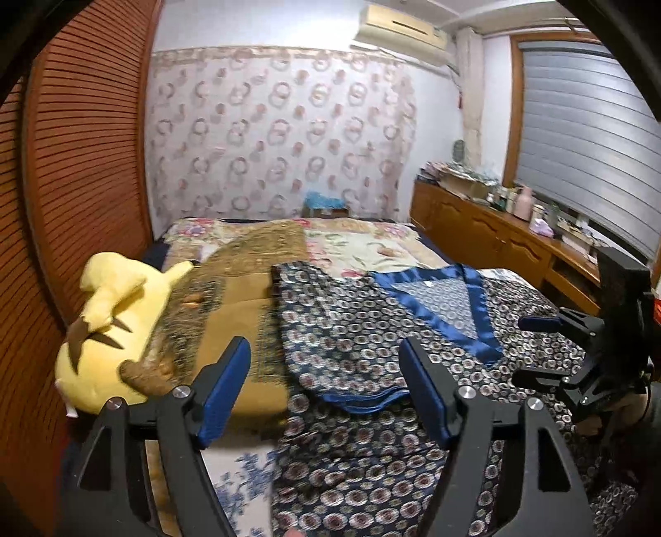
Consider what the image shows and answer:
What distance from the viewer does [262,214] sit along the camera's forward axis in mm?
1979

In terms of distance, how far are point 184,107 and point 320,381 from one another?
2120 millimetres

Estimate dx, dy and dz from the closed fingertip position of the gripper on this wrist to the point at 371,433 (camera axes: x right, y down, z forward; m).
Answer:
(0.040, 0.098, 0.057)

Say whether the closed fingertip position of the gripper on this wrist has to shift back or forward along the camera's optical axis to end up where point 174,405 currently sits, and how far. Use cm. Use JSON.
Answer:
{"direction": "back", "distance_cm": 6.9}

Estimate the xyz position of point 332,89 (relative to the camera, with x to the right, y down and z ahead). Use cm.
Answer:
(6.2, -144.5, 157.1)

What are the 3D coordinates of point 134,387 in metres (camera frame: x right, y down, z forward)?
(-0.164, 0.094, 0.160)

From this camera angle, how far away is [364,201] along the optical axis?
2068mm

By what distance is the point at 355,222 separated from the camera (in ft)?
4.746

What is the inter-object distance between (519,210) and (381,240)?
3.430ft

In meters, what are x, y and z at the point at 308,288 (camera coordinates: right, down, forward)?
(-0.018, 0.011, 0.291)

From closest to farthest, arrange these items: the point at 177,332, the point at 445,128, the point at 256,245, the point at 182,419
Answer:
the point at 182,419 → the point at 177,332 → the point at 256,245 → the point at 445,128

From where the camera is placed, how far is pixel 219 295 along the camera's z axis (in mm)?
281

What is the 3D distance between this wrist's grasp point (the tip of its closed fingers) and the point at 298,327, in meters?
0.115

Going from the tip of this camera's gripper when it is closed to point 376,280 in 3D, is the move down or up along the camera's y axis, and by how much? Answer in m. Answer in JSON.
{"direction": "up", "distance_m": 0.032}

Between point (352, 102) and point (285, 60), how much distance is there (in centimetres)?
62.7

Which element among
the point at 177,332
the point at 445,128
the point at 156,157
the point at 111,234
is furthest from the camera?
the point at 445,128

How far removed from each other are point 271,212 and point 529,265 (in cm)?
185.6

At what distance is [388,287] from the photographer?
393mm

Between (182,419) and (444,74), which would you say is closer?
(182,419)

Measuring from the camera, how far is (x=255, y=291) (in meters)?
0.288

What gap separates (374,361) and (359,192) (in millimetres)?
1952

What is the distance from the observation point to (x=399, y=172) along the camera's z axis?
1.985 m

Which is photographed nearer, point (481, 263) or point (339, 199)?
point (481, 263)

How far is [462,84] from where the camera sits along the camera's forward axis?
149.8 centimetres

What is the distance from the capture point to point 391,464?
0.167 m

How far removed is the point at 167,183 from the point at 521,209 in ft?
8.604
